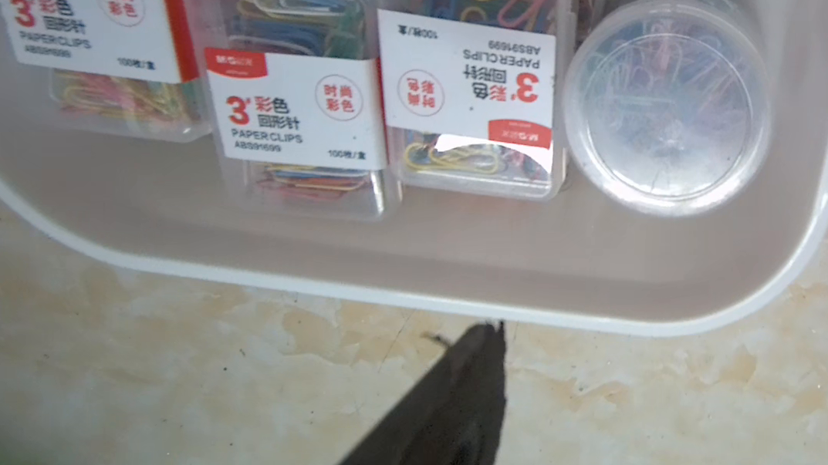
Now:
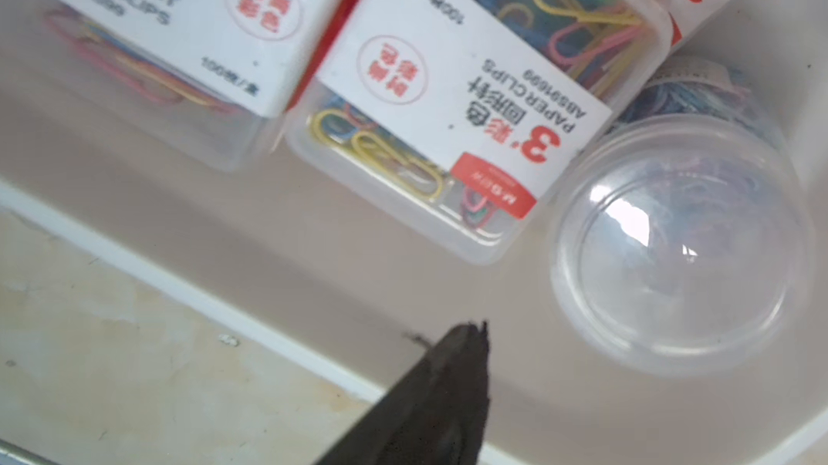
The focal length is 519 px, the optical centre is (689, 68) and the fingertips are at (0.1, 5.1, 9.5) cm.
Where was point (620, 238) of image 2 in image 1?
[619, 125]
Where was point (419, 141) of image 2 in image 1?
[460, 130]
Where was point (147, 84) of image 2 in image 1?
[319, 193]
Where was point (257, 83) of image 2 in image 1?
[362, 150]
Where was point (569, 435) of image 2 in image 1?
[683, 290]
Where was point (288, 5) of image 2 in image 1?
[350, 90]
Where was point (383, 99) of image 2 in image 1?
[426, 114]
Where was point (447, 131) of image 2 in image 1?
[471, 112]
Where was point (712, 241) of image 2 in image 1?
[684, 89]
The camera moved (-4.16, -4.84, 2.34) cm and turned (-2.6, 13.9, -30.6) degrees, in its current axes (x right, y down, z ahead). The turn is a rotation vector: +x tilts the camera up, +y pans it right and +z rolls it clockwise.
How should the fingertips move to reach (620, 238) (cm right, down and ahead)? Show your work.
Match in image 1: (619, 125)
Lens distortion: small
Without the rotation = (619, 125) rotated by (2.6, -13.9, 30.6) degrees = (475, 24)
Shift in y = 24 − 238 = -214 px
Pixels from centre = 24 − 68 = -44 px
Depth = (focal length × move down − pixels from centre × move ahead) / shift = (519 × (-4.84) − (-44) × 2.34) / (-214) = (-2511.96 − (-102.96)) / (-214) = -2409 / (-214) = 11.3 cm
Right of the camera ≈ -1.5 cm
Down from the camera ≈ 3.5 cm
Offset = (right, down, depth) − fingertips = (-1.5, 3.5, 11.3) − (0.1, 5.1, 9.5) = (-1.6, -1.6, 1.8) cm
If I closed now, would that point be between the fingertips? no
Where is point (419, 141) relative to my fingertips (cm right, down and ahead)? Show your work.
Match in image 1: (460, 130)
Lens distortion: small
Without the rotation = (460, 130) rotated by (2.6, -13.9, 30.6) degrees = (300, -66)
Shift in y = -66 − 141 = -207 px
Pixels from centre = -66 − 68 = -134 px
Depth = (focal length × move down − pixels from centre × move ahead) / shift = (519 × (-4.84) − (-134) × 2.34) / (-207) = (-2511.96 − (-313.56)) / (-207) = -2198.4 / (-207) = 10.6 cm
Right of the camera = (x − centre x) × depth / focal length = (419 − 689) × 10.6 / 519 = -5.5 cm
Down from the camera = (y − centre y) × depth / focal length = (141 − 68) × 10.6 / 519 = 1.5 cm
Offset = (right, down, depth) − fingertips = (-5.5, 1.5, 10.6) − (0.1, 5.1, 9.5) = (-5.6, -3.6, 1.1) cm
If I closed now, would that point be between the fingertips? no
